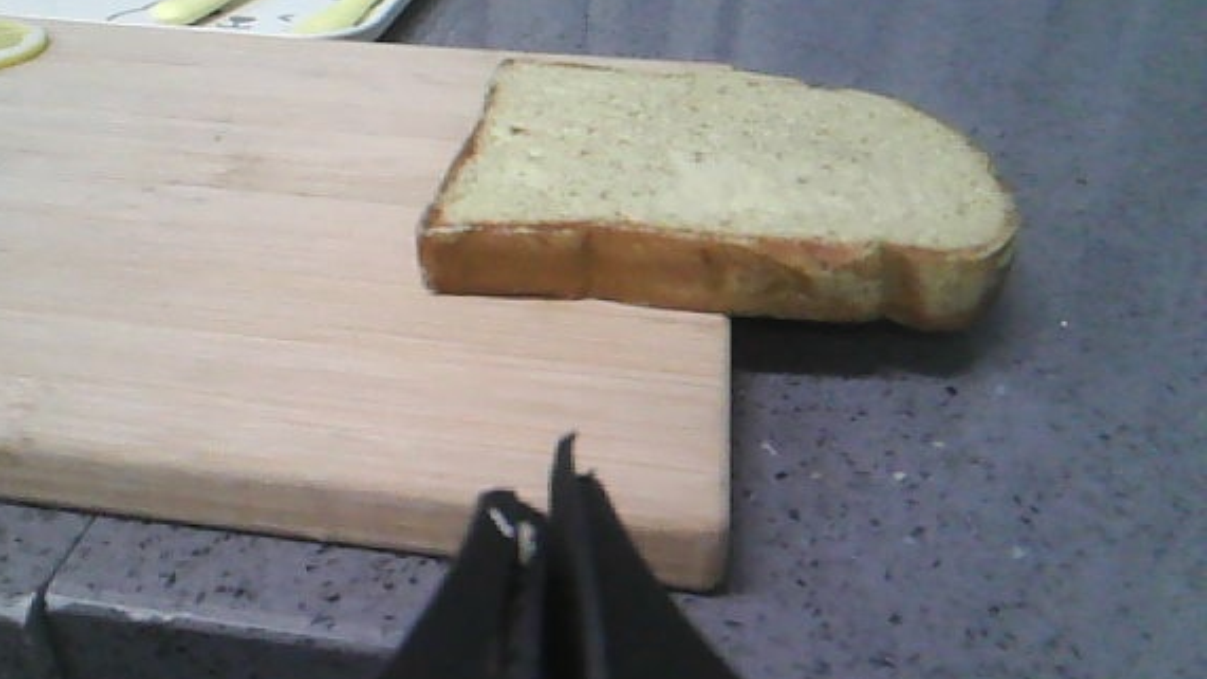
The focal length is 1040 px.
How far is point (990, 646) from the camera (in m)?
0.182
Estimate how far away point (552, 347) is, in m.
0.231
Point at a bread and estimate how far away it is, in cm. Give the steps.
Location: (719, 189)
Edges: (450, 169), (1015, 213)
Size in the image = √((1015 − 450)² + (213 − 169)²) = 567 px
Actual size ≈ 14.0 cm
Distance from the camera = focal length × actual size ÷ size in the image = 1040 × 14.0 ÷ 567 = 25.7 cm
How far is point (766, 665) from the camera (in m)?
0.179
